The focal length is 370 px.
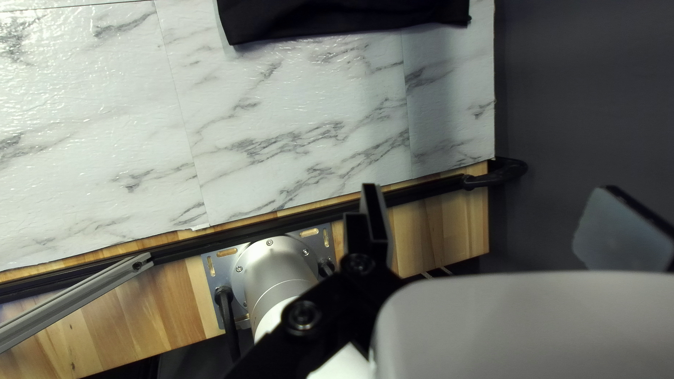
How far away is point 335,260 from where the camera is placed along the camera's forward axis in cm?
56.7

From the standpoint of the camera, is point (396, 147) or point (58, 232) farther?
point (396, 147)

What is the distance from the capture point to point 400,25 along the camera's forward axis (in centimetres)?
50.4

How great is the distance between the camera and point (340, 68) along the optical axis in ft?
1.630

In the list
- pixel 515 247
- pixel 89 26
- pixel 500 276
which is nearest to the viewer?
pixel 500 276

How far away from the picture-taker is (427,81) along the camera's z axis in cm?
54.0

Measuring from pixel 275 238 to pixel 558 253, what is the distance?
0.471m

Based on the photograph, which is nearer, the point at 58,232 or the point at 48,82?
the point at 48,82

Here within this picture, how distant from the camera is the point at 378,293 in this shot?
95 millimetres

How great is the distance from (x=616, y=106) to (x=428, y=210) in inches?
10.98

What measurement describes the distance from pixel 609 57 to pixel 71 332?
76.7cm

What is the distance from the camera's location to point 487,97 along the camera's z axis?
1.891 feet

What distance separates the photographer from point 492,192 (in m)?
0.685

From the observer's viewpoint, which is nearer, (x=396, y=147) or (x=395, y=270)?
(x=396, y=147)

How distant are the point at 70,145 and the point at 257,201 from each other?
8.89 inches

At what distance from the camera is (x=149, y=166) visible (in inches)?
17.85

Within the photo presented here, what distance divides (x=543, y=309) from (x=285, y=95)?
0.447 meters

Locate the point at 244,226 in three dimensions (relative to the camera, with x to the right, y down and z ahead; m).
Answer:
(-0.113, 0.048, 0.510)

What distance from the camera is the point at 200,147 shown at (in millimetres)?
466

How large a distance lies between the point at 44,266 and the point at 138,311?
0.123 m

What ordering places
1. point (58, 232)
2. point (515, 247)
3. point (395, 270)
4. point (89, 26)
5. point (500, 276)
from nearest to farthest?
point (500, 276) → point (89, 26) → point (58, 232) → point (395, 270) → point (515, 247)

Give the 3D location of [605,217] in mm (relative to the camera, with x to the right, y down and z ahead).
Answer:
(102, 9, 135)

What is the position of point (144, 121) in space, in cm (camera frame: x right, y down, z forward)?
(-21.6, -8.3, 44.0)
